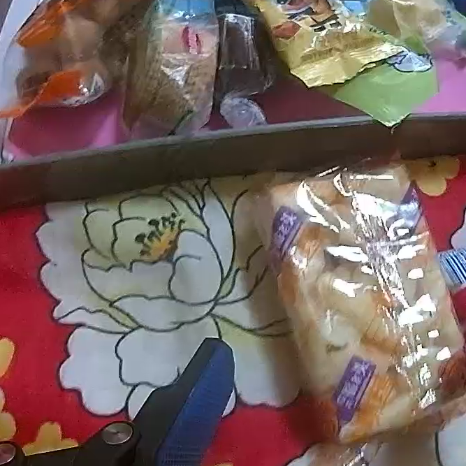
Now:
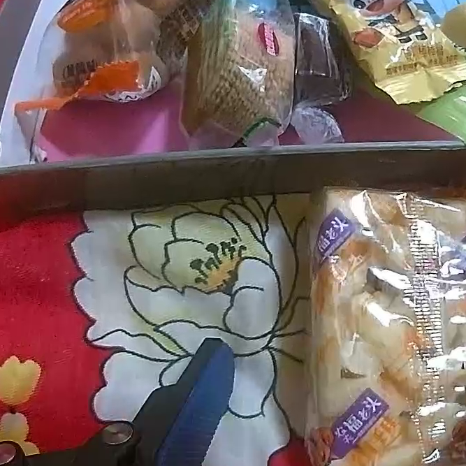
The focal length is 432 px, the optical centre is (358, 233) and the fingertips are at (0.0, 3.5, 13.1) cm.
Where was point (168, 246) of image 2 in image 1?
[115, 226]
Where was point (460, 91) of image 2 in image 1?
[374, 71]
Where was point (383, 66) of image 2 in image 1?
[298, 54]
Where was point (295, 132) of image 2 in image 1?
[223, 120]
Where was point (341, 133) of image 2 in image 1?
[264, 118]
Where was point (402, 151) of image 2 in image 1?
[313, 129]
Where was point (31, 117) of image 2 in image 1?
out of view
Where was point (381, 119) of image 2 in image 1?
[304, 103]
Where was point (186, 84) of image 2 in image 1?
[126, 85]
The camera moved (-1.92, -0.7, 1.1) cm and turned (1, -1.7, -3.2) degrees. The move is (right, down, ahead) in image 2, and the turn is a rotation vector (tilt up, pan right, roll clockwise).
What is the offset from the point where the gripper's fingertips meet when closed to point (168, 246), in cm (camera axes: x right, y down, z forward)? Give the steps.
Match in image 1: (115, 226)
Lens distortion: too large to triangulate
Depth by eye ≈ 11.2 cm
Right of the camera ≈ -5.3 cm
Down from the camera ≈ 0.4 cm
Offset = (right, down, depth) − fingertips = (-5.3, 0.4, 11.2) − (0.0, 3.5, 13.1) = (-5.3, -3.1, -1.9) cm
Would the fingertips close on that exact spot? no
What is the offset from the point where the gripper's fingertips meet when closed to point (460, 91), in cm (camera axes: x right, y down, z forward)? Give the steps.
Match in image 1: (374, 71)
Lens distortion: large, but it has little effect on this depth
With the camera's turn undone = (374, 71) rotated by (-1, 1.7, 3.2) degrees = (395, 81)
Parallax in x = 395 − 460 = -65 px
Pixels from centre = 395 − 358 = 37 px
Depth = (focal length × move right − pixels from centre × move ahead) ÷ parallax = (432 × (-1.92) − 37 × 1.1) ÷ (-65) = (-829.44 − 40.7) ÷ (-65) = -870.14 ÷ (-65) = 13.4 cm
Right of the camera ≈ 3.4 cm
Down from the camera ≈ -4.7 cm
Offset = (right, down, depth) − fingertips = (3.4, -4.7, 13.4) − (0.0, 3.5, 13.1) = (3.4, -8.2, 0.3) cm
Would the fingertips close on that exact spot? no
